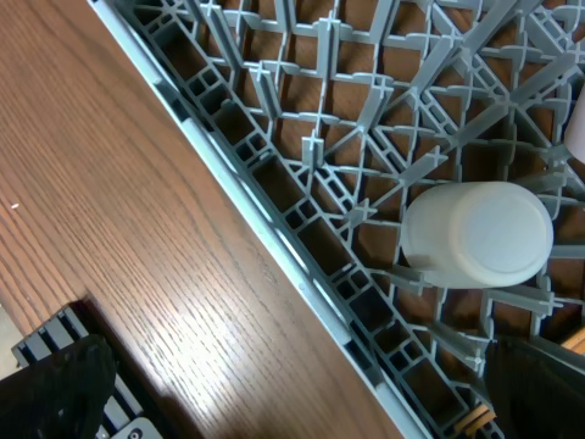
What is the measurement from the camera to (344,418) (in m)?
0.311

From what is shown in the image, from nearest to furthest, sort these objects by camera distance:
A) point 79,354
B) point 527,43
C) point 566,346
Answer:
point 79,354, point 566,346, point 527,43

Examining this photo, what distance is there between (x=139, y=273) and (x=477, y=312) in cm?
27.4

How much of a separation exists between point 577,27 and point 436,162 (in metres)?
0.188

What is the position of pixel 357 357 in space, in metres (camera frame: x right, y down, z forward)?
(0.037, 0.078, 0.222)

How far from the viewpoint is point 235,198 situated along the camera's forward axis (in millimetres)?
228

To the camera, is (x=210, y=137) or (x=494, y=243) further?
(x=210, y=137)

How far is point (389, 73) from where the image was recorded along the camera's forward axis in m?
0.323

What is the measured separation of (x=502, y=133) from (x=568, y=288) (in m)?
0.131

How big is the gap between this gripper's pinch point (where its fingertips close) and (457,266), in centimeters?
15.2

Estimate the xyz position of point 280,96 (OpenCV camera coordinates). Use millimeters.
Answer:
(-10, -101, 327)

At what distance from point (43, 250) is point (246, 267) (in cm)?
17.7

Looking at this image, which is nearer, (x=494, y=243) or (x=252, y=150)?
(x=494, y=243)

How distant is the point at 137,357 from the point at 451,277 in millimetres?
254

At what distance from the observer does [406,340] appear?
0.299 meters

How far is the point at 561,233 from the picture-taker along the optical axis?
1.004ft

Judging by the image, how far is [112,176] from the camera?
33.9cm

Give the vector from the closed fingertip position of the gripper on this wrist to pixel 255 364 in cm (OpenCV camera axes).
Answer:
(-3.0, 8.3, 22.4)

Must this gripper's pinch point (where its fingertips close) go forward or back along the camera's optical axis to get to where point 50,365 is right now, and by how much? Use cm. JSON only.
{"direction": "back", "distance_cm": 1.8}

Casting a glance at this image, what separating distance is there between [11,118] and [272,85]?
0.827 feet

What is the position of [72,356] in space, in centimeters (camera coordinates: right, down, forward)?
(-4.6, 2.9, 8.2)

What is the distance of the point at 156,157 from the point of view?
1.109 ft

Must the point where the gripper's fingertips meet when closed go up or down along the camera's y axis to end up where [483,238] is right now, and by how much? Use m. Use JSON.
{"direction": "up", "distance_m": 0.024}

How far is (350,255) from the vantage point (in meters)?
0.306

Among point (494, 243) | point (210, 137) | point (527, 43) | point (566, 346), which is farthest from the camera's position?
point (527, 43)

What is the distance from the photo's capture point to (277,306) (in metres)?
0.322

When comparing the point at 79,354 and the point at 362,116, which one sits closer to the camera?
the point at 79,354
